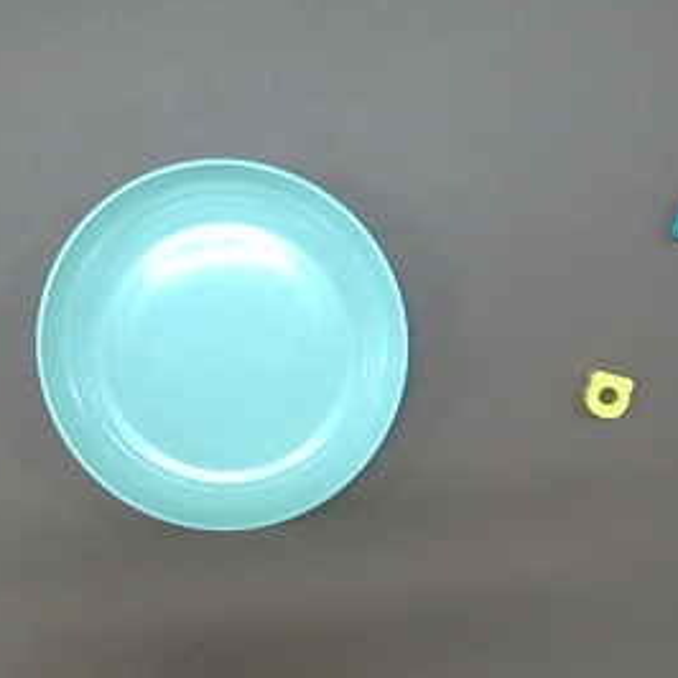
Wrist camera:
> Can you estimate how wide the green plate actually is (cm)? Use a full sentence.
To fit around the green plate, the fingers should spread 20 cm.
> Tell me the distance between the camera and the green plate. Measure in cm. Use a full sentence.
The estimated depth of the green plate from the camera is 54 cm.
